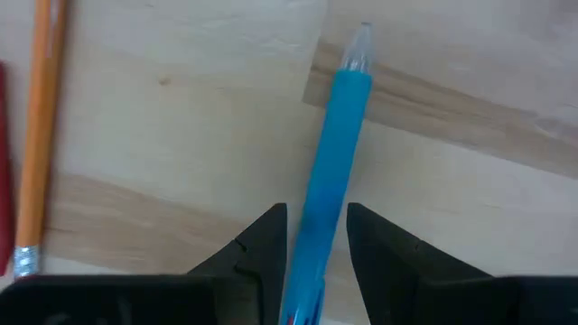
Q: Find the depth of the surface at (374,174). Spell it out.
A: Twelve centimetres
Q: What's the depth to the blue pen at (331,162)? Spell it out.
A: Ten centimetres
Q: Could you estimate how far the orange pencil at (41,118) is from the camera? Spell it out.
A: Eleven centimetres
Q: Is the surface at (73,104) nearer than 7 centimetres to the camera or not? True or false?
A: False
